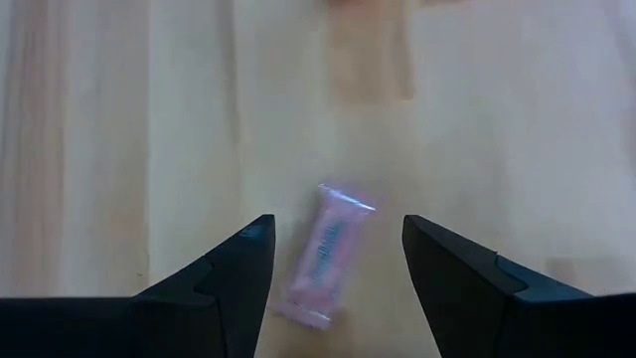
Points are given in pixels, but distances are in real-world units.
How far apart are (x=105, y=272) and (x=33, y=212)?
4.8cm

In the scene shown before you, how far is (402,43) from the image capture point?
0.154 m

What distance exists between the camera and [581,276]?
0.438 feet

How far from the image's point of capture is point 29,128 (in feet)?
0.521

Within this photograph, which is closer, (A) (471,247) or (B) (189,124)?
(A) (471,247)

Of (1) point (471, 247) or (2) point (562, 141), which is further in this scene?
(2) point (562, 141)

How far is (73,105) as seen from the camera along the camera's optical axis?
159 mm

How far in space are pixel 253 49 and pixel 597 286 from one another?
0.609ft

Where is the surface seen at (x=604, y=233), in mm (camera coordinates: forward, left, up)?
(136, -122, -22)

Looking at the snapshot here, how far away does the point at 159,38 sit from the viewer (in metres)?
0.163

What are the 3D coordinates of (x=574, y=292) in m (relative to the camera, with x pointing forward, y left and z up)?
(0.061, -0.049, -0.021)

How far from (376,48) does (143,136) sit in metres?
0.120

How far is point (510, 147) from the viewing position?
0.144 meters

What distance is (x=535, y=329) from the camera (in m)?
0.054

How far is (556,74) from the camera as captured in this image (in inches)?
5.81

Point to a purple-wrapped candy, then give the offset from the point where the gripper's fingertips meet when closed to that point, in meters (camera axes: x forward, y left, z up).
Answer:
(325, 255), offset (0.027, 0.007, -0.013)

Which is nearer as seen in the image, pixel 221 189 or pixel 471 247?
pixel 471 247
